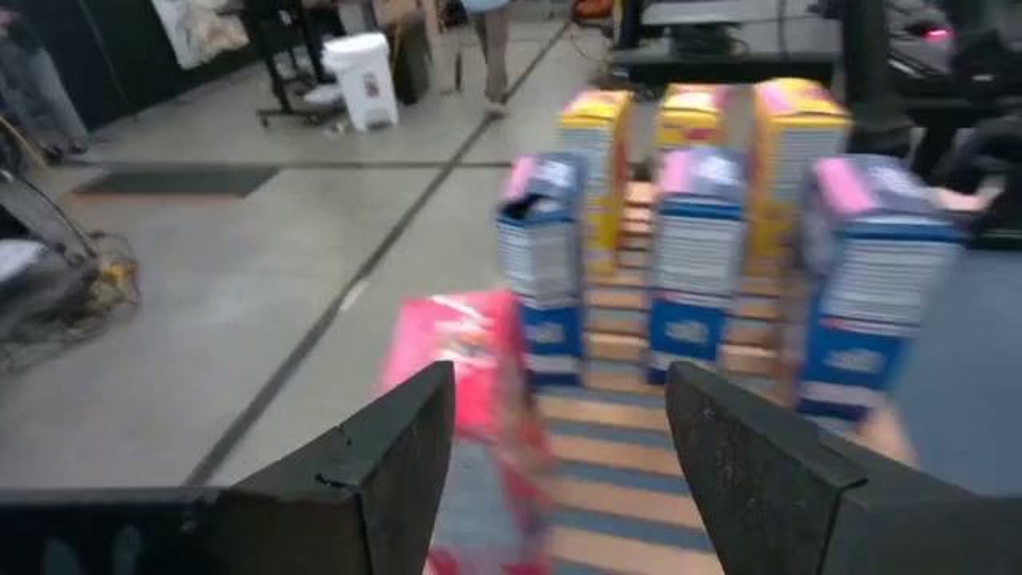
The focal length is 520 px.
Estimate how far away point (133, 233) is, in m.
2.912
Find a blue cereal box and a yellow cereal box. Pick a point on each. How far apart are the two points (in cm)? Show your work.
Blue cereal box: at (540, 218), depth ≈ 24.6 cm
Yellow cereal box: at (690, 118), depth ≈ 33.5 cm
Offset across the image ≈ 12.8 cm
Depth offset = 33.5 − 24.6 = 8.9 cm
Distance = √(offset across the image² + depth offset²) = √(12.8² + 8.9²) = 15.6 cm
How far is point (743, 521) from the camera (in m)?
0.077
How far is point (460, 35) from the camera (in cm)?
532.6
